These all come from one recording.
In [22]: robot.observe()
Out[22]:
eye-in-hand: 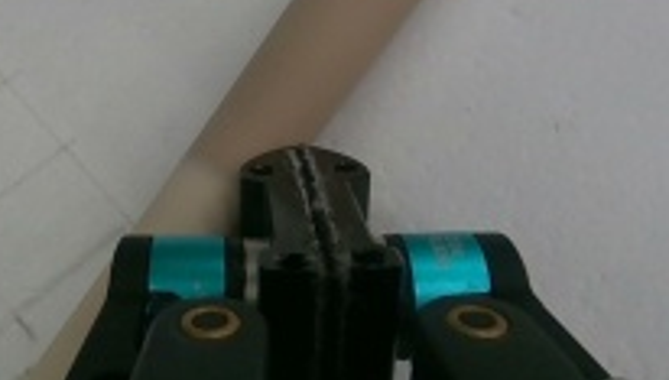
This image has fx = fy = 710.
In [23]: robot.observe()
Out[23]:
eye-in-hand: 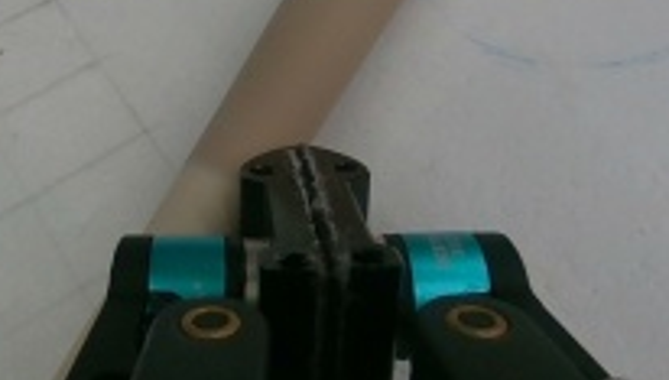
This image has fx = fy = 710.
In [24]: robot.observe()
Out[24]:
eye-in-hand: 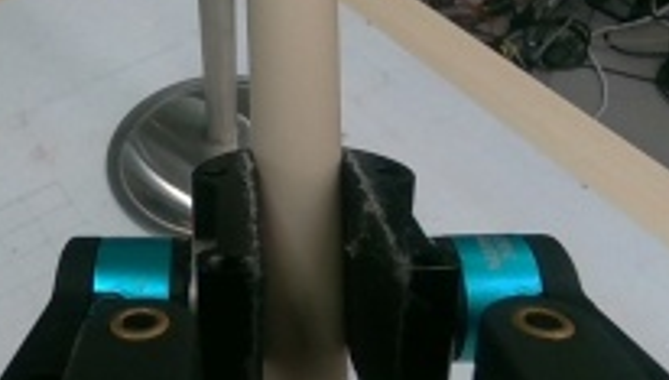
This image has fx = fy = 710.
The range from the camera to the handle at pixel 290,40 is 10.1 centimeters.
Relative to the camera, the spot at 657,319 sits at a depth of 39.8 centimeters.
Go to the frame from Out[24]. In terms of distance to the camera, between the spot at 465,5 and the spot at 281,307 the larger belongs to the spot at 465,5.
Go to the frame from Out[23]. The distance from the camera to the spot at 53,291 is 10.9 centimeters.
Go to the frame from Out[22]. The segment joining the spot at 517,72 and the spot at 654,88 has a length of 2.3 centimeters.
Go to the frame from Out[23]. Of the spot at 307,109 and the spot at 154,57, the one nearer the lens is the spot at 307,109.
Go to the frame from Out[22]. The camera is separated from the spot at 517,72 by 13.3 centimeters.
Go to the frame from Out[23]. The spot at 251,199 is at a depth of 9.5 centimeters.
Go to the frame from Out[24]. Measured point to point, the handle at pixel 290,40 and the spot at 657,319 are 35.5 centimeters apart.
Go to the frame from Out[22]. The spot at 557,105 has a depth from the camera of 13.1 centimeters.
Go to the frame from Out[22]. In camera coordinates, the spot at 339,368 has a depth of 7.9 centimeters.
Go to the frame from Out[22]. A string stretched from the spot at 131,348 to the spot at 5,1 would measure 9.2 centimeters.
